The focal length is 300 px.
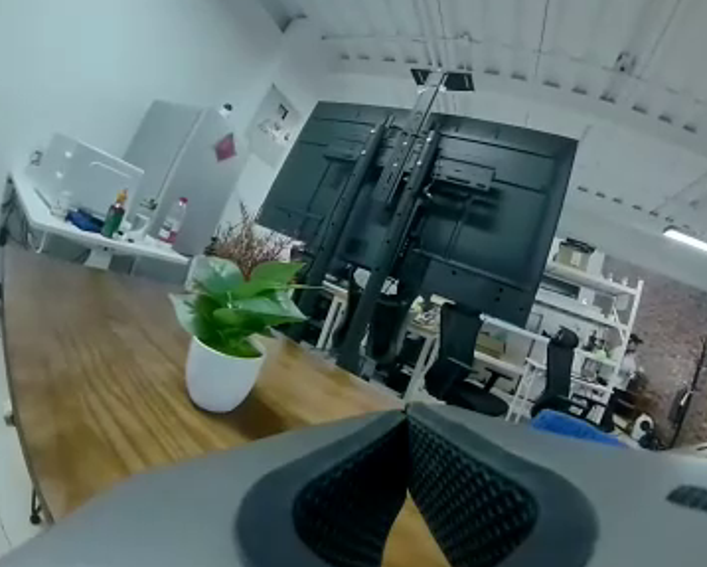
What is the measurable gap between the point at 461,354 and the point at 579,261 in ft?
6.951

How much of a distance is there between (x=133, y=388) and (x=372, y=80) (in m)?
3.115

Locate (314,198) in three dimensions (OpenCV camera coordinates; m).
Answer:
(-0.165, -0.352, 1.219)

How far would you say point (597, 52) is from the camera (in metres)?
1.283

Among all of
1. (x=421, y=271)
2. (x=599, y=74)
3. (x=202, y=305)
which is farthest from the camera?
(x=599, y=74)

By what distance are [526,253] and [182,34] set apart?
2450 millimetres

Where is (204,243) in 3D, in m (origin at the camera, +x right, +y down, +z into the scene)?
(-1.014, -0.257, 1.950)

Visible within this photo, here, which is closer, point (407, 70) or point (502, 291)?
point (502, 291)

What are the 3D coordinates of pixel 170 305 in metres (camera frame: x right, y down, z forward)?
(-0.431, 0.054, 0.667)

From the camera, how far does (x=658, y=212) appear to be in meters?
2.395

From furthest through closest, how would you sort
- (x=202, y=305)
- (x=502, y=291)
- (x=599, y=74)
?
(x=599, y=74) → (x=502, y=291) → (x=202, y=305)

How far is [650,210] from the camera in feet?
8.068

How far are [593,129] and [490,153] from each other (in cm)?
207.5

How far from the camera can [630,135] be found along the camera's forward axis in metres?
1.684

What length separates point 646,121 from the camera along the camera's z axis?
1475 mm

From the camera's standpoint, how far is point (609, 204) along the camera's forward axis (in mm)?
2809

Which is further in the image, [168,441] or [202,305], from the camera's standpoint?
[202,305]

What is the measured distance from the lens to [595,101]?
1.659 metres

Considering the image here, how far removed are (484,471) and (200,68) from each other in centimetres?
258.2

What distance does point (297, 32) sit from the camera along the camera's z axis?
2165mm

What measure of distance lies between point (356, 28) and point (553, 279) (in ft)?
11.654

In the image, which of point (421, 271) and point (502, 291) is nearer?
point (502, 291)

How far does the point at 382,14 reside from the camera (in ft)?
6.149
